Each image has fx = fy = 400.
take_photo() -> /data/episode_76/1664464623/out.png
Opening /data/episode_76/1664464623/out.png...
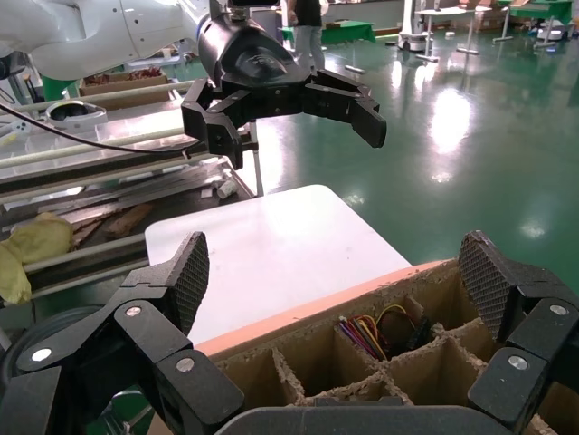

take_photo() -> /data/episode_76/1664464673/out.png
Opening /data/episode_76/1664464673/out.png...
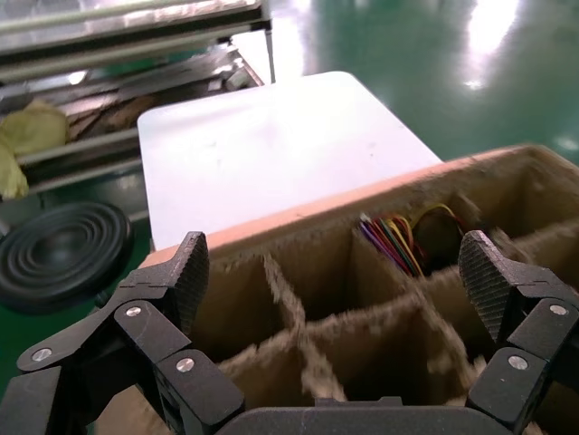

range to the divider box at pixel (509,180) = 34cm
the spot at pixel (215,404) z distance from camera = 7cm
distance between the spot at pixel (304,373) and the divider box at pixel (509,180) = 25cm
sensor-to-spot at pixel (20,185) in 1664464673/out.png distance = 123cm
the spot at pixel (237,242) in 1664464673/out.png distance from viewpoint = 29cm
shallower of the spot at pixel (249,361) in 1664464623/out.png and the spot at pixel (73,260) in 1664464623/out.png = The spot at pixel (249,361) in 1664464623/out.png
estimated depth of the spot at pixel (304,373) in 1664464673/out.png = 24cm
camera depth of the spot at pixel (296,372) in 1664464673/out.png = 25cm
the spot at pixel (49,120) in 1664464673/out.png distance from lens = 133cm
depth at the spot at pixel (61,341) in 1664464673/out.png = 9cm
